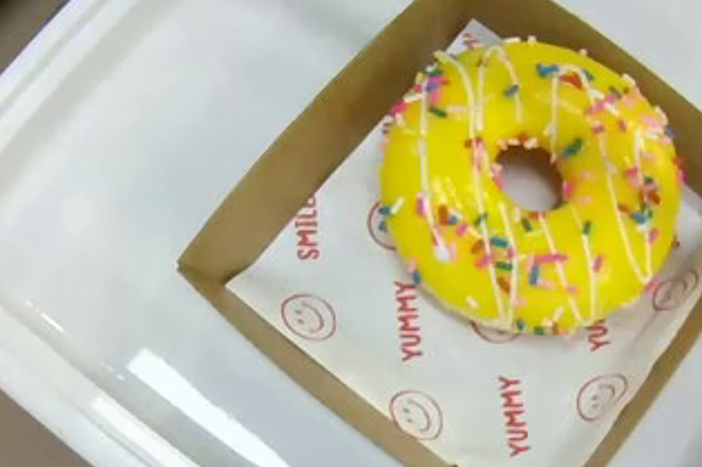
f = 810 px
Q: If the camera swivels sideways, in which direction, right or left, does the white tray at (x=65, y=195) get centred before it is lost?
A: left
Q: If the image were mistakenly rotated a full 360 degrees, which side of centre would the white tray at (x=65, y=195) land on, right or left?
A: left
